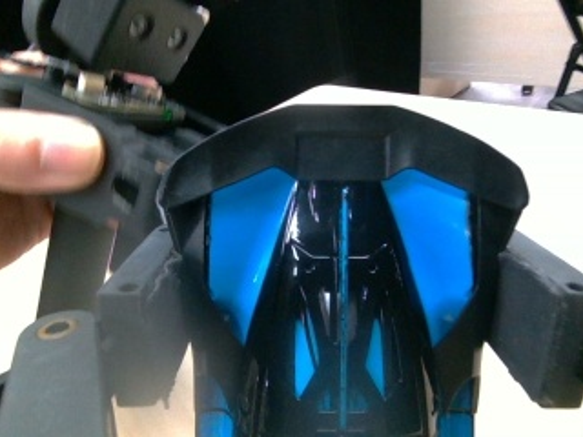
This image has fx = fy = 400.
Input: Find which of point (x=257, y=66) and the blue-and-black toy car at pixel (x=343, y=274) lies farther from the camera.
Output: point (x=257, y=66)
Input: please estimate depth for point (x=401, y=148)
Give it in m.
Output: 0.07
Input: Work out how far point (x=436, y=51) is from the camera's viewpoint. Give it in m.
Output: 1.89
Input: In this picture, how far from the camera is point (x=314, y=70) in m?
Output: 1.28
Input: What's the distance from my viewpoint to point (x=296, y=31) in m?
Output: 1.21
